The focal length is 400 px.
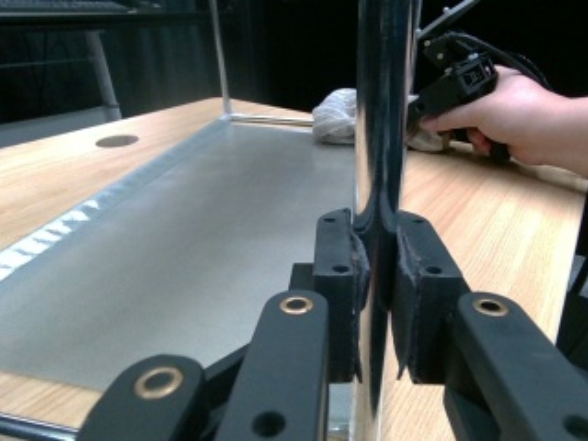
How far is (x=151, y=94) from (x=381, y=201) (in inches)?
89.27

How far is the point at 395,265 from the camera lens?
0.09 m

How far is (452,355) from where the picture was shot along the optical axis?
0.07 m

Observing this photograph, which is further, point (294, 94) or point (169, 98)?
point (169, 98)

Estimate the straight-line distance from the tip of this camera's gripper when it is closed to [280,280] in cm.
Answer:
16.2

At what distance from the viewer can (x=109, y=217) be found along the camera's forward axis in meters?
0.35

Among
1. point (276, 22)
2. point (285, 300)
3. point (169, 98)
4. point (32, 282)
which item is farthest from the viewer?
point (169, 98)

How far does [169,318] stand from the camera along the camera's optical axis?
0.790 feet

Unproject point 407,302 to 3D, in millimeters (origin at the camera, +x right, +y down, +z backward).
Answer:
(24, 17, -81)

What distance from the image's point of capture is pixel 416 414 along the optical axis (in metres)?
0.18

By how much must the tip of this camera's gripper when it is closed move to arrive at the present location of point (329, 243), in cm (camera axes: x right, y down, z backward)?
(-1.2, -0.3, 2.1)

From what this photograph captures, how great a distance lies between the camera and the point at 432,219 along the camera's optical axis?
33.2 centimetres

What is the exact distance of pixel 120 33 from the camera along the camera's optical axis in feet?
6.30

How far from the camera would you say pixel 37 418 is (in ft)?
0.62

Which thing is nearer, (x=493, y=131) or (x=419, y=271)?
(x=419, y=271)

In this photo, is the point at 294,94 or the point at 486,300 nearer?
the point at 486,300

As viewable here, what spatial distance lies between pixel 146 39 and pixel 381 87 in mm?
2250

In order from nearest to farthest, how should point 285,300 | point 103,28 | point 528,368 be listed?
point 528,368 → point 285,300 → point 103,28

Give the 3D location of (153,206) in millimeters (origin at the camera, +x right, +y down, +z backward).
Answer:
(-122, -12, -365)

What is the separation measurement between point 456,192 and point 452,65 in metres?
0.14

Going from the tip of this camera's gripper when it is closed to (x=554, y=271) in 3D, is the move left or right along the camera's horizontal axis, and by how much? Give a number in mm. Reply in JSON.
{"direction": "right", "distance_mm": 163}

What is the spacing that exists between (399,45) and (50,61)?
1959 mm

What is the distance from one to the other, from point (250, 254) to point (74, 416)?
0.464 ft

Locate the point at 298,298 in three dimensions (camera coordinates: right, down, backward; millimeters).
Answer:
(1, 14, -74)

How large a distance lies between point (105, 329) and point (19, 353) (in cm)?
4.1

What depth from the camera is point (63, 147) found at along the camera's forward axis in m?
0.51

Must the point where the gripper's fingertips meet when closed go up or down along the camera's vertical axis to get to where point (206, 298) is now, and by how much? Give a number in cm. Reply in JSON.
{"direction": "down", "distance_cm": 4.1}
